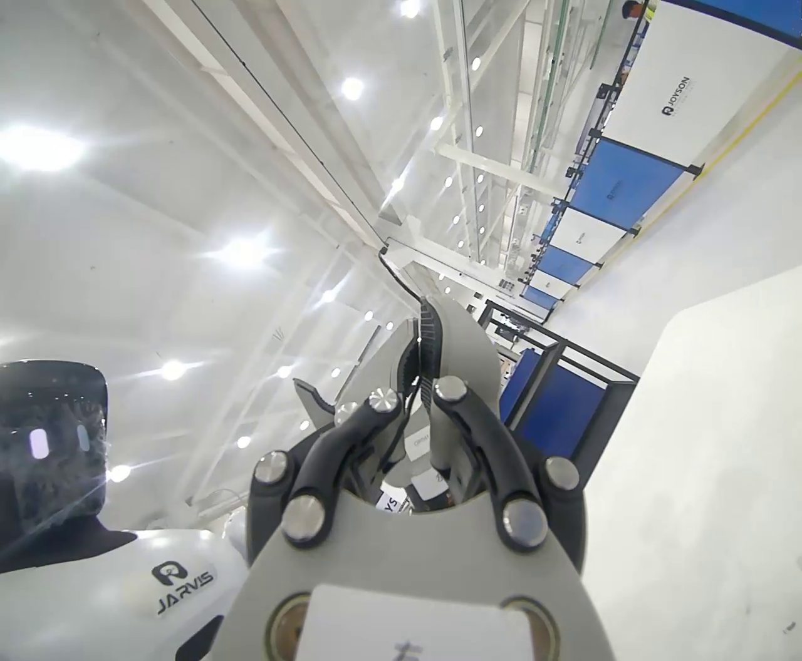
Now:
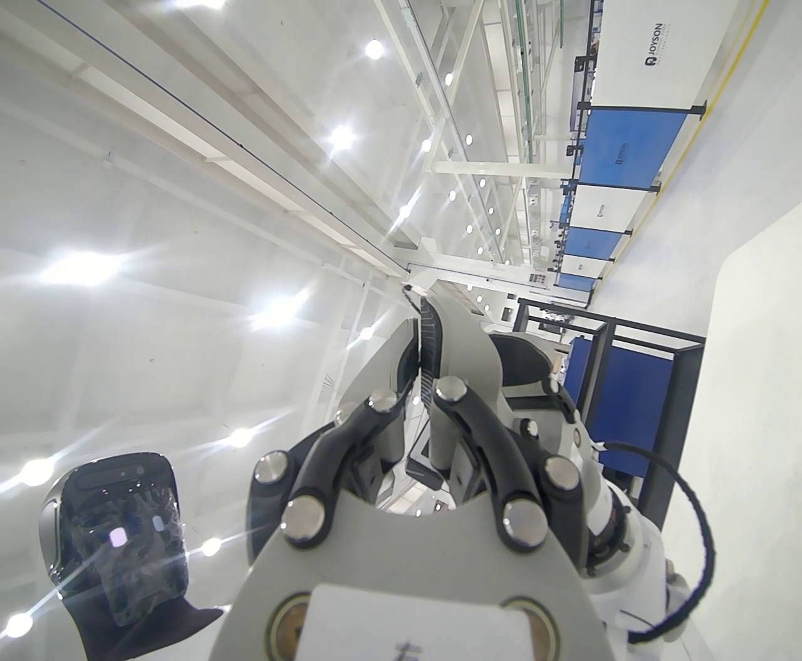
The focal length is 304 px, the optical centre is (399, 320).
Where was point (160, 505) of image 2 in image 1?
[88, 420]
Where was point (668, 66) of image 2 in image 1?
[681, 120]
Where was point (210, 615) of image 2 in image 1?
[121, 538]
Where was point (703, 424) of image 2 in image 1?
[618, 448]
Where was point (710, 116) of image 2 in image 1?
[703, 178]
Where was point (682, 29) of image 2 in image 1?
[705, 89]
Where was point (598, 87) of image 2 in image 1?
[612, 119]
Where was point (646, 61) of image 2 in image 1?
[664, 110]
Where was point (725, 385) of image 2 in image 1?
[645, 420]
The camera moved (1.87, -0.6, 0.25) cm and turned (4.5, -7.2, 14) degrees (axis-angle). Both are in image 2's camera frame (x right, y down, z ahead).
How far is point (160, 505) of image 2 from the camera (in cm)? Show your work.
Match in image 1: (88, 420)
Lens distortion: too large to triangulate
Estimated depth ≈ 39.8 cm
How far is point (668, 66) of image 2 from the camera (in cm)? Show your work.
Match in image 1: (681, 120)
Lens distortion: too large to triangulate
Estimated depth ≈ 236.5 cm
